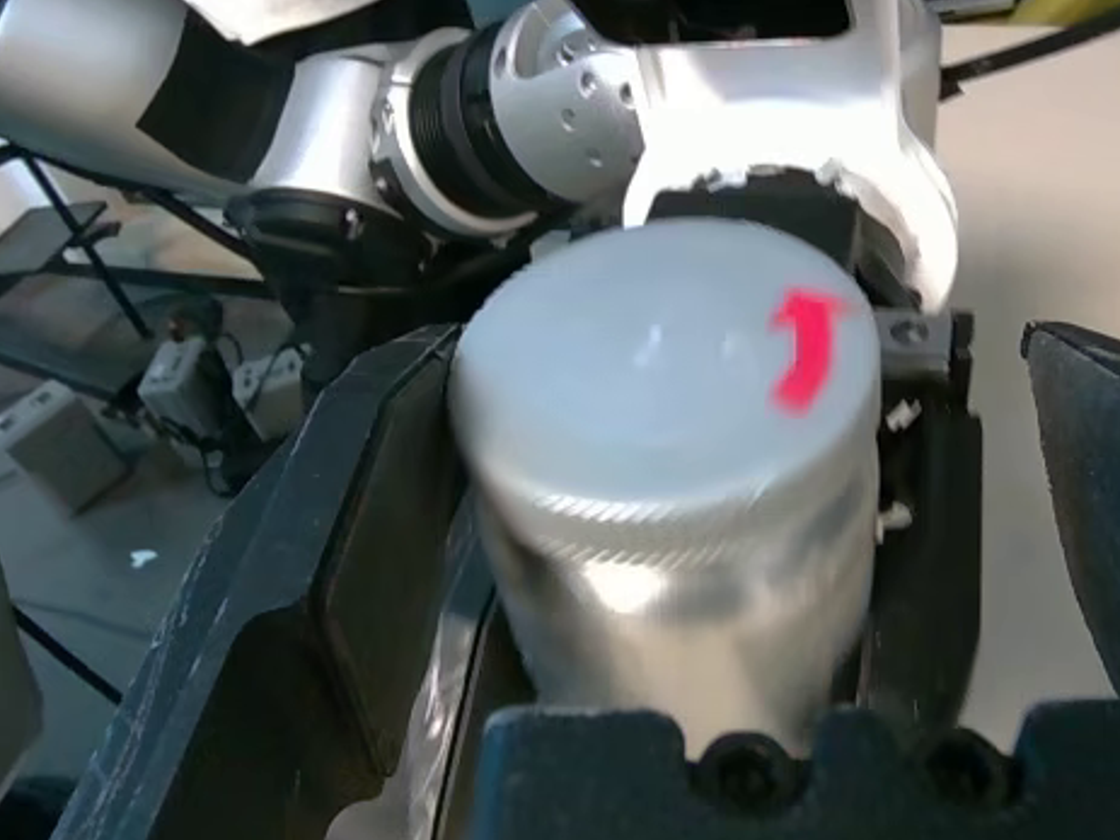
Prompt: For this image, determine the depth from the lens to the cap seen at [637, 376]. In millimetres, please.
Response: 112mm

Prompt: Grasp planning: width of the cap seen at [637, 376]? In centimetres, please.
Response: 5.1cm

